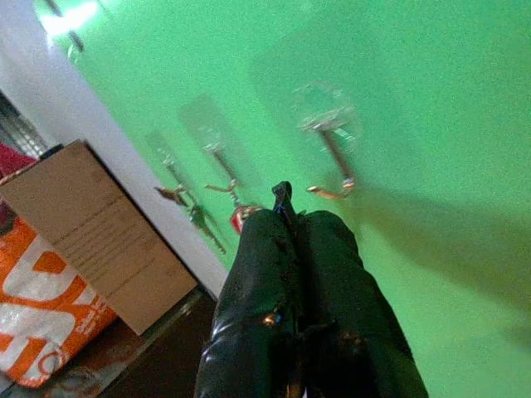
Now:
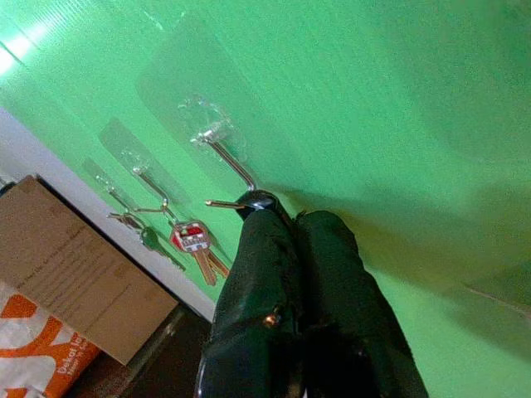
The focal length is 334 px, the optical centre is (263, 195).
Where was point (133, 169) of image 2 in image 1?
[207, 146]
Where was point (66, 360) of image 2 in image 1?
[85, 320]
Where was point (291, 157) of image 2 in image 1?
[412, 154]
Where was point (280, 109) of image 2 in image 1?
[421, 105]
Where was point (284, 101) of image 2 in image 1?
[431, 98]
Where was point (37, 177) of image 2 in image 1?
[85, 142]
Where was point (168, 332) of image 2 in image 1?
[184, 312]
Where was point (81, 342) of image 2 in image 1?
[101, 305]
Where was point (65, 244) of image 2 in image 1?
[102, 210]
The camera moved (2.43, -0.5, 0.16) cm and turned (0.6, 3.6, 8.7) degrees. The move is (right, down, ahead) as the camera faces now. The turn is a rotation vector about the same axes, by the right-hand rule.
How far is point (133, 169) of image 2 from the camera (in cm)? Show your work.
Same point in image 1: (207, 146)
Lens distortion: small
With the camera's turn undone = (207, 146) rotated by (-0.6, -3.6, -8.7) degrees = (179, 160)
Shift in x = 179 − 133 = 46 px
Pixels from centre = 179 − 263 = -84 px
Depth = (focal length × move right − pixels from centre × move ahead) ÷ shift = (334 × 2.43 − (-84) × 0.16) ÷ 46 = (811.62 − (-13.44)) ÷ 46 = 825.06 ÷ 46 = 17.9 cm
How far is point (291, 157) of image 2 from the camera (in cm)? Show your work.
Same point in image 1: (412, 154)
Lens distortion: small
With the camera's turn undone = (412, 154) rotated by (-0.6, -3.6, -8.7) degrees = (380, 139)
Shift in x = 380 − 291 = 89 px
Pixels from centre = 380 − 263 = 117 px
Depth = (focal length × move right − pixels from centre × move ahead) ÷ shift = (334 × 2.43 − 117 × 0.16) ÷ 89 = (811.62 − 18.72) ÷ 89 = 792.9 ÷ 89 = 8.9 cm
